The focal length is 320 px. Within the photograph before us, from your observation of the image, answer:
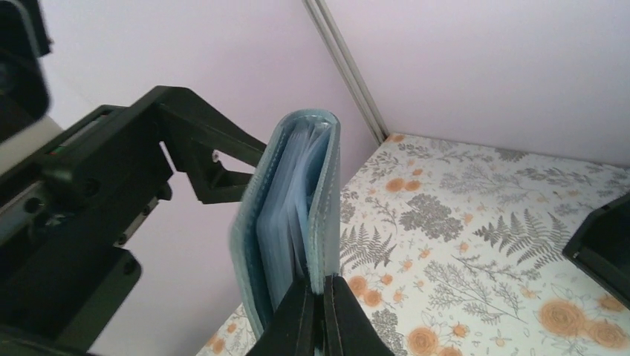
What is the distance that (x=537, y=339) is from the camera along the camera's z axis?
0.38 m

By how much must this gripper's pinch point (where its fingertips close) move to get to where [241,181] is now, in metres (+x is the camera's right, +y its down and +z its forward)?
(-0.043, -0.034, 0.081)

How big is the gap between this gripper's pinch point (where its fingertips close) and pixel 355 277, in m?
0.51

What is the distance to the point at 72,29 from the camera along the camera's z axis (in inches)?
17.53

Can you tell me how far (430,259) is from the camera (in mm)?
527

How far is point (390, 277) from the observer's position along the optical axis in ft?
1.77

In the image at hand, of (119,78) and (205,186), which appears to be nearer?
(205,186)

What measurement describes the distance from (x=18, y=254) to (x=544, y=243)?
0.56 metres

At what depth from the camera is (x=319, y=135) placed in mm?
112

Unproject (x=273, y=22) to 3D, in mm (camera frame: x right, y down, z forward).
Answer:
(-83, -307, 615)

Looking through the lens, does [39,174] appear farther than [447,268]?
No

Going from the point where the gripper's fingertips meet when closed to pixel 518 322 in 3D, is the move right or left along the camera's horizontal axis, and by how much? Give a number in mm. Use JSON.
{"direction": "right", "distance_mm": 257}

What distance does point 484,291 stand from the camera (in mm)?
450

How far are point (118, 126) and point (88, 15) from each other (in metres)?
0.45

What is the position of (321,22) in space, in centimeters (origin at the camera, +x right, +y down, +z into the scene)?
(1.0, -32.9, 66.0)

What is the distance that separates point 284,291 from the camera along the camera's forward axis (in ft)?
0.29

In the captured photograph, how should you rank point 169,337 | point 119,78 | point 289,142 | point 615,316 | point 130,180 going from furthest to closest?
point 169,337
point 119,78
point 615,316
point 130,180
point 289,142

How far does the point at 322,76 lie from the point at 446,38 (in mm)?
276

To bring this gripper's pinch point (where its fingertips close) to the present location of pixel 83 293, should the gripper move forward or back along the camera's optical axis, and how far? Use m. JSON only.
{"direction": "forward", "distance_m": 0.035}

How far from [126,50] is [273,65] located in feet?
0.84

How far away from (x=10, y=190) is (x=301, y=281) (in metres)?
0.12

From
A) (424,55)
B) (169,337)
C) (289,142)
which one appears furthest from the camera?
(169,337)

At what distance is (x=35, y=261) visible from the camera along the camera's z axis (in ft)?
0.39

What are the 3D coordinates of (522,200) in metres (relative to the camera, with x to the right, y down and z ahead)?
(0.337, 0.032, 0.516)

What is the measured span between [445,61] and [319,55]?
10.45 inches

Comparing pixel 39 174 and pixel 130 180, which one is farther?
pixel 130 180

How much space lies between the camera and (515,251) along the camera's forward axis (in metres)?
0.47
